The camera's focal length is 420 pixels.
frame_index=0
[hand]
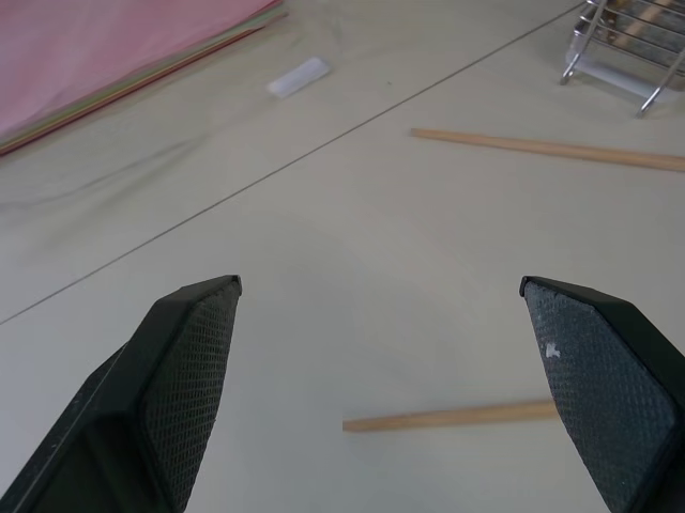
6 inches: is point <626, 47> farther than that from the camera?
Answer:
yes
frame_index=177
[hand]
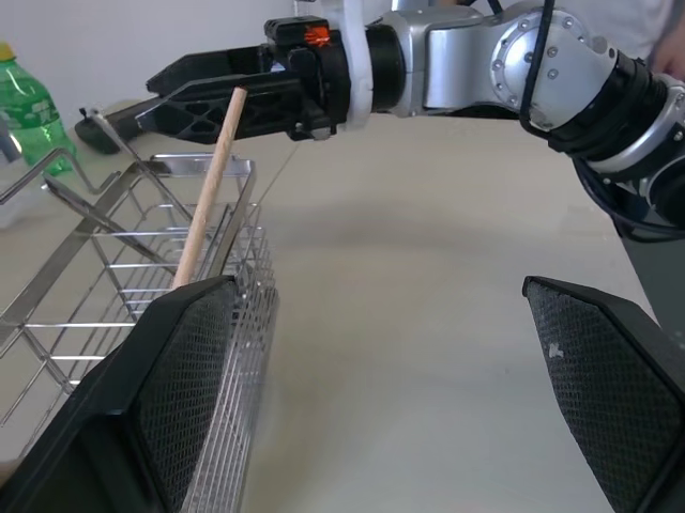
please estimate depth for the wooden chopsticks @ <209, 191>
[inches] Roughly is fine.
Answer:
6
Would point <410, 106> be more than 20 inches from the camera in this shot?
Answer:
no
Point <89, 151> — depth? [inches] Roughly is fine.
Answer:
24
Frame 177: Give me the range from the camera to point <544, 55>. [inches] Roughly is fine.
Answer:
8
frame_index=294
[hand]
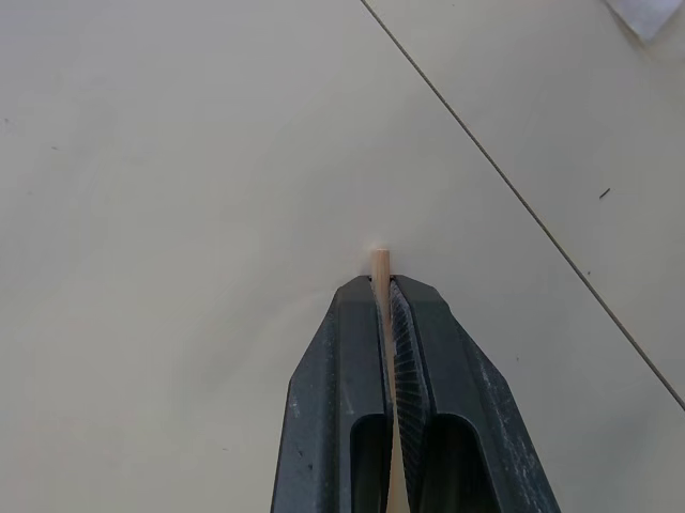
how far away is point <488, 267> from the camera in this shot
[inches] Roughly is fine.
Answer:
5
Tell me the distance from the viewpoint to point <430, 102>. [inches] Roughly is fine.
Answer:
5
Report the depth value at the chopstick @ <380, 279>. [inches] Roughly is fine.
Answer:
4
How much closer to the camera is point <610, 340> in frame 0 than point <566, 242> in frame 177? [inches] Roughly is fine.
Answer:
13
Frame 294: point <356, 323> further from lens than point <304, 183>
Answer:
no
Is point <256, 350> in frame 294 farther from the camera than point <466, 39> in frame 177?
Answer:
no
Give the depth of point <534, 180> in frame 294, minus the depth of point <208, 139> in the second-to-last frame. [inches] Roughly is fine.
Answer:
-3
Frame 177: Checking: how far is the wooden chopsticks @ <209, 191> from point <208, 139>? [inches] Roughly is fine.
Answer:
3
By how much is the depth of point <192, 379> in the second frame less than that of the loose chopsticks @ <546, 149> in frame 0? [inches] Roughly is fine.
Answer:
8
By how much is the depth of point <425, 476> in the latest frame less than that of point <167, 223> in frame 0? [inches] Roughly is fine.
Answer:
8
